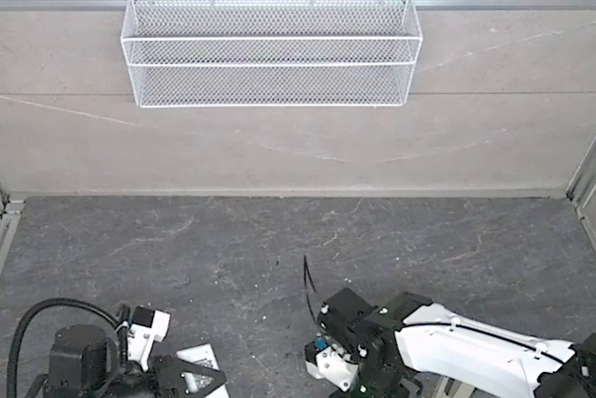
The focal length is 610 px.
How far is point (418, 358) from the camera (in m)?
0.649
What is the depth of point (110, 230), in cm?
117.4
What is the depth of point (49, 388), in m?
0.661
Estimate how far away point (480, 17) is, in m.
0.983
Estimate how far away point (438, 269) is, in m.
1.115
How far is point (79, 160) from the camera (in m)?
1.197
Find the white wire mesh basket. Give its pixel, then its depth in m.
(234, 61), 0.952 m
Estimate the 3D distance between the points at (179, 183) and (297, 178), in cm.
24.1
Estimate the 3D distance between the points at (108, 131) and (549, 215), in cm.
87.8
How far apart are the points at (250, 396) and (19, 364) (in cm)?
39.9
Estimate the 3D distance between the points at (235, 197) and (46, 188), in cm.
39.2
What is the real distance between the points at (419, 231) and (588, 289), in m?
0.311
